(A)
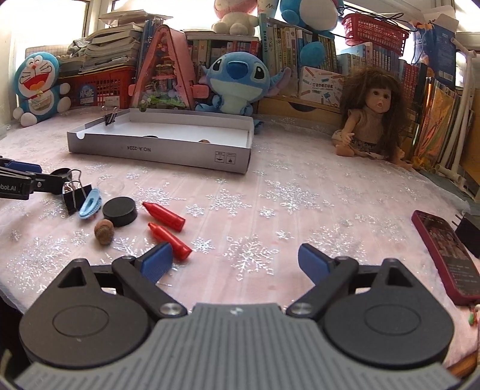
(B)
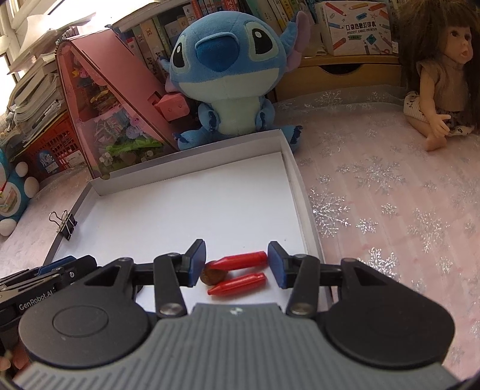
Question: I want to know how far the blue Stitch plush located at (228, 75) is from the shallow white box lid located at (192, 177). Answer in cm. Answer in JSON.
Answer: {"value_cm": 13.4}

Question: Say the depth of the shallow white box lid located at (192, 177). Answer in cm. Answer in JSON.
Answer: {"value_cm": 28.4}

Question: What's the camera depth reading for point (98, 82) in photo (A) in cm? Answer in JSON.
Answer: {"value_cm": 56.7}

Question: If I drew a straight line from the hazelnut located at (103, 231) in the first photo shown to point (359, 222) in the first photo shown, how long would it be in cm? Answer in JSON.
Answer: {"value_cm": 25.9}

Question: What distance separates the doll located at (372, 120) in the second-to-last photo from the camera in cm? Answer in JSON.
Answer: {"value_cm": 45.0}

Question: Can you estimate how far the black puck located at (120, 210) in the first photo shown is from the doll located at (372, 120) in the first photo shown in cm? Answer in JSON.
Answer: {"value_cm": 54.2}

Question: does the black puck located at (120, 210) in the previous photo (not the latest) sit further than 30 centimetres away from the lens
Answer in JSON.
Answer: {"value": false}

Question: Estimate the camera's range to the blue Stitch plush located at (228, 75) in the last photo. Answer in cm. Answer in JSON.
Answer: {"value_cm": 22.2}

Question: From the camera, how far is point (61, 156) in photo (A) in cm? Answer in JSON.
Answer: {"value_cm": 28.5}

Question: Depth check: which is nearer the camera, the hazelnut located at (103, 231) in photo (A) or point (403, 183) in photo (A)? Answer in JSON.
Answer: {"value": "hazelnut located at (103, 231) in photo (A)"}

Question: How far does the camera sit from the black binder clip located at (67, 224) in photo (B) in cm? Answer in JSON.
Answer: {"value_cm": 24.3}

